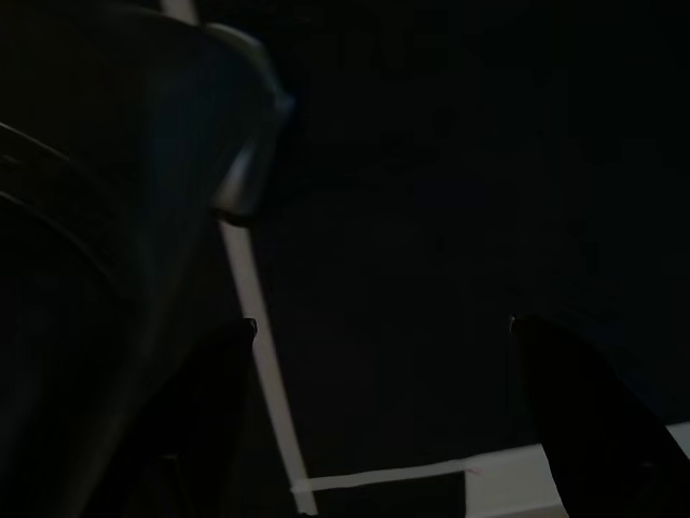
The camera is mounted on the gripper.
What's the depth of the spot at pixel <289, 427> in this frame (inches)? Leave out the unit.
25.6
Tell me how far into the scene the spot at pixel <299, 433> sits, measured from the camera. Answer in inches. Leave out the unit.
26.1
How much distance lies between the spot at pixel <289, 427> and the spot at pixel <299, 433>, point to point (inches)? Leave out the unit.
0.9
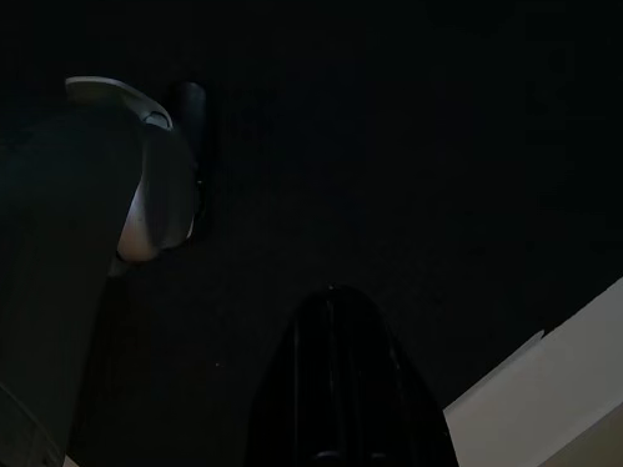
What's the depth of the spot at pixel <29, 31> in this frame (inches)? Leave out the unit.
23.1
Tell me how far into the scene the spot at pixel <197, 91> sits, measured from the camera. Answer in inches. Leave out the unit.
24.4
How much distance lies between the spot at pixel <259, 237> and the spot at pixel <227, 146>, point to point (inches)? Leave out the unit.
4.9
